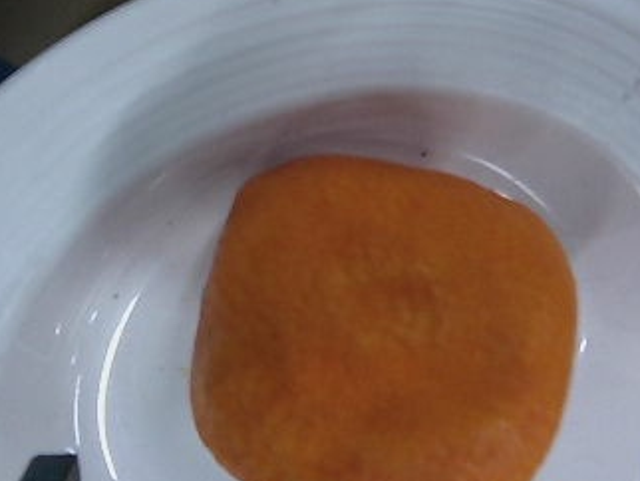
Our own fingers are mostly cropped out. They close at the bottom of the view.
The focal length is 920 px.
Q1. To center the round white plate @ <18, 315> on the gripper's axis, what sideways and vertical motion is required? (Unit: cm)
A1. You'd move 6.7 centimetres to the left and 2.0 centimetres up.

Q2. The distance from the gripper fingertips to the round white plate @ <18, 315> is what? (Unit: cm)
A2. I estimate 7.6 centimetres.

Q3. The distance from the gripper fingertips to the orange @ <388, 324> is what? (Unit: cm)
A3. I estimate 3.0 centimetres.

